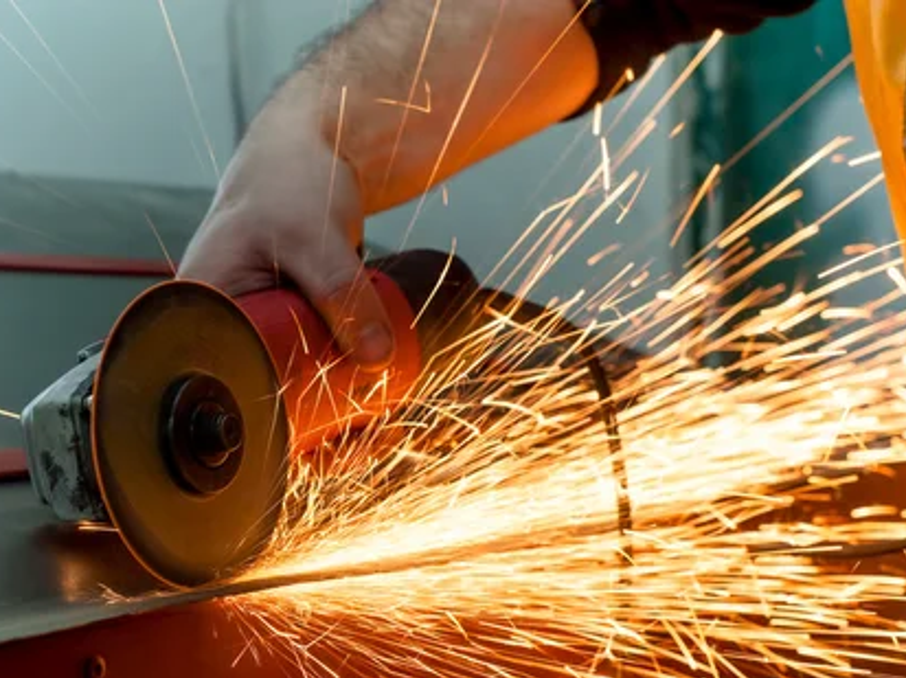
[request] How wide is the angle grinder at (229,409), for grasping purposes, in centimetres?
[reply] 11.0 centimetres.
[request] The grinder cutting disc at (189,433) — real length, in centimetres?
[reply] 12.3 centimetres.
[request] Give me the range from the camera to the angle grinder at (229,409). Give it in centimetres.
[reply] 63.7 centimetres.
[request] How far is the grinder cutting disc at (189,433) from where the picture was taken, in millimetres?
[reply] 622 millimetres.
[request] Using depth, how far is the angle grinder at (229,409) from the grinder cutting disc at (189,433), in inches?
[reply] 0.9 inches.
